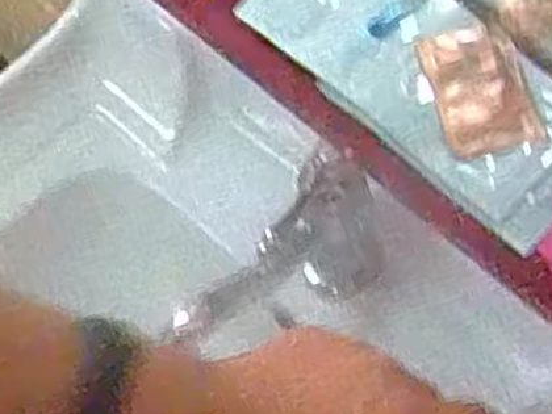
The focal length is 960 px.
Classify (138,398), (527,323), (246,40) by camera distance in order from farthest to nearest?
(527,323) > (246,40) > (138,398)

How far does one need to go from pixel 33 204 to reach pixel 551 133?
46.1 centimetres

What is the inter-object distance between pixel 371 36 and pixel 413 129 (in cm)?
5.5

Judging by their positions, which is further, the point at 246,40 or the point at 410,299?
the point at 410,299

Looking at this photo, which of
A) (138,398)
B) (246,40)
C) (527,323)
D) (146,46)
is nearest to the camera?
(138,398)

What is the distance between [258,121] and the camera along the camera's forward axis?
0.79 meters

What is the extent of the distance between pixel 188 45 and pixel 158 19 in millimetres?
32

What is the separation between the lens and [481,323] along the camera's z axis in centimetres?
71.3

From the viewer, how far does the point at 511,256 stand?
45.3cm

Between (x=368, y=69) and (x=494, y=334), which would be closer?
(x=368, y=69)

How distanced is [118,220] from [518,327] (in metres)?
0.33

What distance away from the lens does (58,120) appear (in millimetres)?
786

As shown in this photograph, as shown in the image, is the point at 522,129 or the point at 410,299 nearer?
the point at 522,129

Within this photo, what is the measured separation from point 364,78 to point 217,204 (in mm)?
328

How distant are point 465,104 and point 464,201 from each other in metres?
0.05

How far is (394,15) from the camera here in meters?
0.50

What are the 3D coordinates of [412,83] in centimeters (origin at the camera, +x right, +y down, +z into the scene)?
(6.7, -6.1, 48.2)

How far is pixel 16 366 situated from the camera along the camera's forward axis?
17.35 inches

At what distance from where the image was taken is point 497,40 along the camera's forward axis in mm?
490

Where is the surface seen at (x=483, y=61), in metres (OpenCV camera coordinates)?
(0.103, -0.073, 0.486)

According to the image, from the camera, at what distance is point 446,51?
0.49 metres

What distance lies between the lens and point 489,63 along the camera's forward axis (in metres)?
0.48

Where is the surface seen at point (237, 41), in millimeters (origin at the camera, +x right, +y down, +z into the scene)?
(-21, -88, 511)
